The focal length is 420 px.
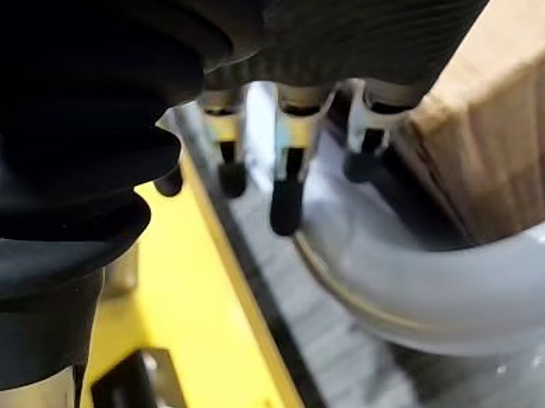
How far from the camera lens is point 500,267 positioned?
0.423 feet

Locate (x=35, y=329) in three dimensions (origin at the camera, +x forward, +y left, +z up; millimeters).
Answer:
(55, 33, -18)

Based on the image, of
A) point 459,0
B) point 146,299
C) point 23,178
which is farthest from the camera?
point 146,299

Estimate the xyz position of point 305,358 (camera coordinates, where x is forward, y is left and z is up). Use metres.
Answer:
(0.610, -0.049, -0.228)

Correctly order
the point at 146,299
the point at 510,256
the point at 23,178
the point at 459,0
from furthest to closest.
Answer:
the point at 146,299 > the point at 510,256 > the point at 459,0 > the point at 23,178

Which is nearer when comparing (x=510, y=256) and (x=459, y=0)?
(x=459, y=0)

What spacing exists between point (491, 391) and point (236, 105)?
526 millimetres

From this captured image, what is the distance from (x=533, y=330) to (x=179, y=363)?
0.435 meters

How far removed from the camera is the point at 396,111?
12.3 cm

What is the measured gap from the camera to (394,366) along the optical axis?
556mm

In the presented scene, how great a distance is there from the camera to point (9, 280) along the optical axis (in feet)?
0.160

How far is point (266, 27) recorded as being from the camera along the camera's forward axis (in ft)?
0.254

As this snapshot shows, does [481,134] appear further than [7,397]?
Yes

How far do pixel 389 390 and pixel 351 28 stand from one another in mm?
559

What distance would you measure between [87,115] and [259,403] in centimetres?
44.0

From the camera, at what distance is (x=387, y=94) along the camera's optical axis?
0.115 metres

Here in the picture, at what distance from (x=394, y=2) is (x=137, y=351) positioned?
0.498m

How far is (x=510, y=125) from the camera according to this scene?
0.152 metres

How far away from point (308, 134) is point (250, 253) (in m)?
0.584

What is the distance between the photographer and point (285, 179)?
0.149 metres

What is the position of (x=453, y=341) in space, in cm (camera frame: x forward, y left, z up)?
(13.1, -5.5, -4.2)

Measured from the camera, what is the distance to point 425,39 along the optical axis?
0.301 ft

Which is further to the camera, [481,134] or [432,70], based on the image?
[481,134]
